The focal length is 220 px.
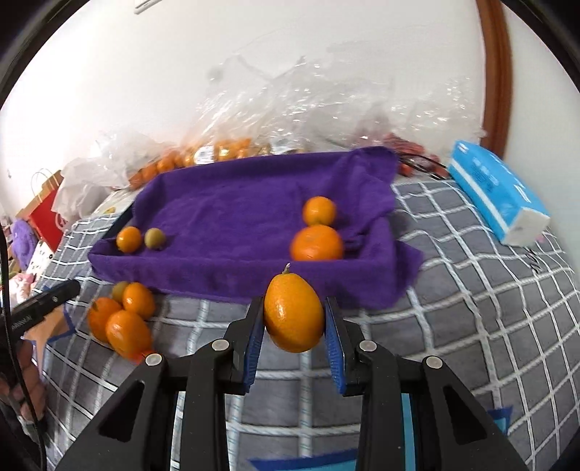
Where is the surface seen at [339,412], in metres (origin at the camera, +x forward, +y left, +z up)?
(0.103, -0.026, -0.097)

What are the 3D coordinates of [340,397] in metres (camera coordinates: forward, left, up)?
(0.110, -0.028, -0.090)

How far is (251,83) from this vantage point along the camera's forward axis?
32.5 centimetres

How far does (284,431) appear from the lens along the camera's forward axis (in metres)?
0.10

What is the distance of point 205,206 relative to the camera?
0.28 metres

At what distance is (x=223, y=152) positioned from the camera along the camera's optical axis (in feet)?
1.20

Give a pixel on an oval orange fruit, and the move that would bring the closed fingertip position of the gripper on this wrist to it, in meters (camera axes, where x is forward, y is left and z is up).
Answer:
(293, 316), offset (-0.029, 0.002, 0.005)

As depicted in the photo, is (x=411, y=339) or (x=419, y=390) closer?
(x=419, y=390)

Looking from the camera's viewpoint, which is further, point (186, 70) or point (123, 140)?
point (186, 70)

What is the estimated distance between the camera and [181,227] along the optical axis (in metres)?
0.25

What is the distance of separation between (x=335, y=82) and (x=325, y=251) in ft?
0.88

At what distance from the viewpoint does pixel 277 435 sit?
9.5 centimetres

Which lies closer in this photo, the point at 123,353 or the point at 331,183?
the point at 123,353

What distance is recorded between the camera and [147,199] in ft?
0.93

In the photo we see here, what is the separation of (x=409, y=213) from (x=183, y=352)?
0.26 metres

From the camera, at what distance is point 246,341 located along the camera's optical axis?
80mm

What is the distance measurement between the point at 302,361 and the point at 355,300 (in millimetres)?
56

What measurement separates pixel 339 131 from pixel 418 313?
0.28 meters
